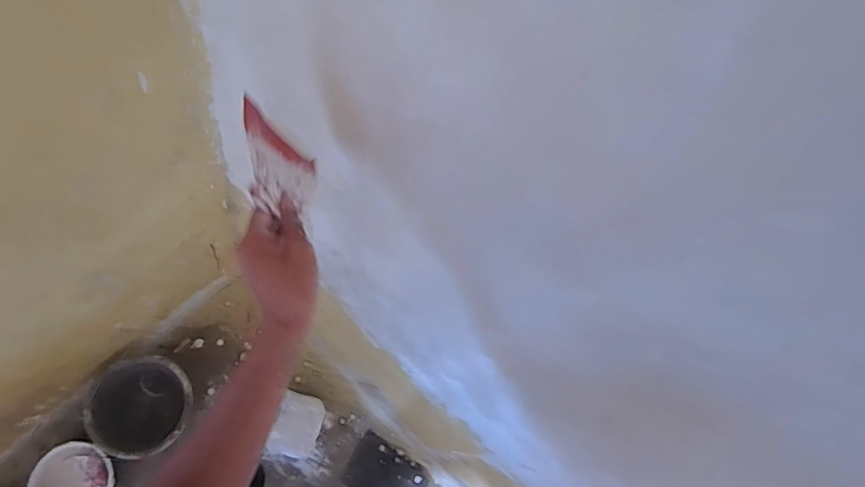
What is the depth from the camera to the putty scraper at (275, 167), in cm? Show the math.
Edges: (248, 95), (262, 210)
Actual size parallel to the image plane ≈ 11.7 cm
Apparent size = √((262 - 248)² + (210 - 95)²) = 116 px
Focal length ≈ 490 px
Distance = focal length × actual size / apparent size = 490 × 11.7 / 116 = 49.4 cm
